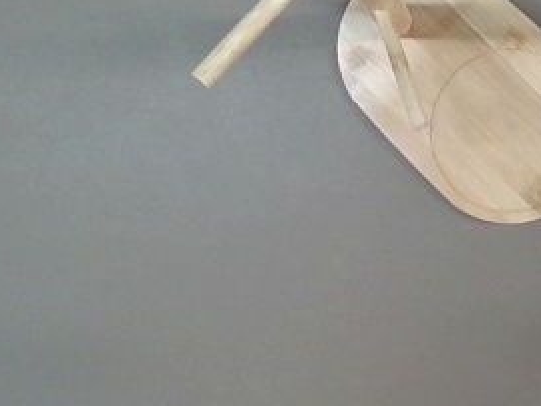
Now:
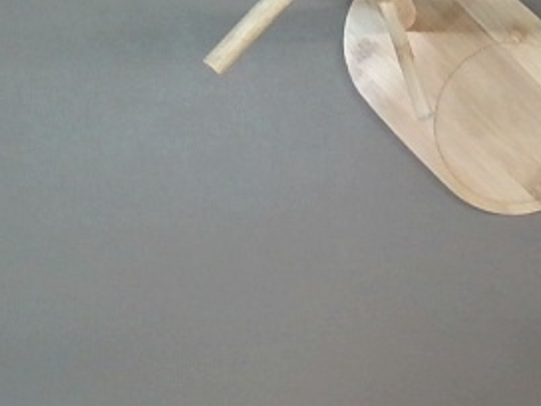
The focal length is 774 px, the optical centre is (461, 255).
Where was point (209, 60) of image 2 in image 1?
[198, 73]
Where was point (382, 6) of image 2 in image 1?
[376, 14]
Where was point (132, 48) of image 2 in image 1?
[123, 56]
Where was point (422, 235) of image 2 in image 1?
[418, 245]
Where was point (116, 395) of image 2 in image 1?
out of view
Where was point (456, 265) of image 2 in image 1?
[452, 275]
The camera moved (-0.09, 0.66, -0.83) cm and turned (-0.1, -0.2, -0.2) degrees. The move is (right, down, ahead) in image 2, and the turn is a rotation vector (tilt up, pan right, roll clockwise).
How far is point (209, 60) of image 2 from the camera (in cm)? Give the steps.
Match in image 1: (198, 73)
Lens distortion: small
Without the rotation = (198, 73) rotated by (0.1, 0.2, 0.2) degrees = (202, 71)
Parallax in y = 71 − 60 = 11 px
Pixels from centre = 71 − 255 = -184 px
Depth = (focal length × move down − pixels from centre × move ahead) ÷ parallax = (774 × 0.66 − (-184) × (-0.83)) ÷ 11 = (510.84 − 152.72) ÷ 11 = 358.12 ÷ 11 = 32.6 cm
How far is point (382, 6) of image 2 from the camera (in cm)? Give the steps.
Match in image 1: (376, 14)
Lens distortion: small
Without the rotation = (376, 14) rotated by (0.1, 0.2, 0.2) degrees = (380, 12)
Parallax in y = 12 − 6 = 6 px, too small to triangulate
Depth ≈ 46.0 cm
